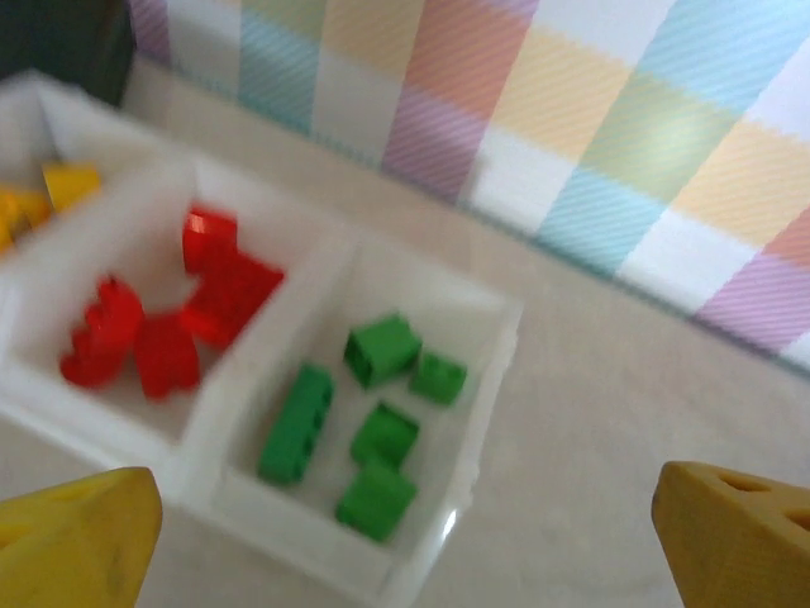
- gripper opening for the green lego located at x=296, y=430 (metres): 0.024
- longest extent of the green lego located at x=296, y=430 (metres): 0.067
- camera-nearest of the green lego located at x=296, y=430 and the red lego located at x=209, y=231: green lego
